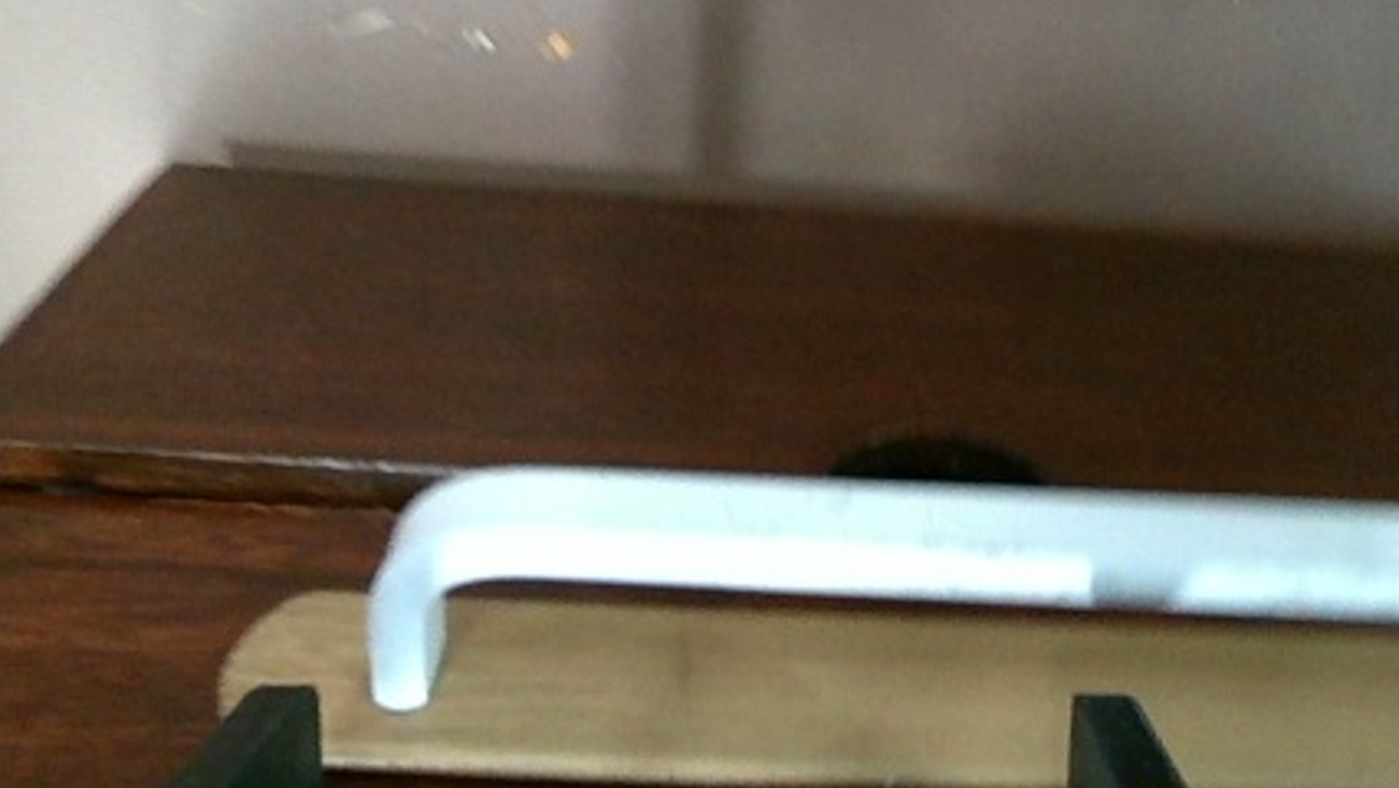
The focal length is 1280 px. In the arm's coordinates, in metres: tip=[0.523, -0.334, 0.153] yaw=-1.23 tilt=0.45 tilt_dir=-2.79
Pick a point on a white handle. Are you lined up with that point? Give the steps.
White handle: pixel (596, 526)
Where the gripper would land: (698, 725)
Offset right in the picture ≈ -0.011 m
Offset up in the picture ≈ 0.029 m
Picture right, in the arm's axes = (cos(yaw), sin(yaw)) = (cos(-1.23), sin(-1.23)) = (0.334, -0.942)
Picture up, in the arm's axes = (-sin(yaw), cos(yaw)) = (0.942, 0.334)
Move = offset right × picture right + offset up × picture up = -0.011 × (0.334, -0.942) + 0.029 × (0.942, 0.334) = (0.024, 0.020) m
New position = tip + move = (0.523, -0.334) + (0.024, 0.020) = (0.547, -0.314) m
Distance to move = √(0.024² + 0.020²) = 0.031 m
Lined up (within 0.02 m)? 0.031 ≥ 0.02, so no
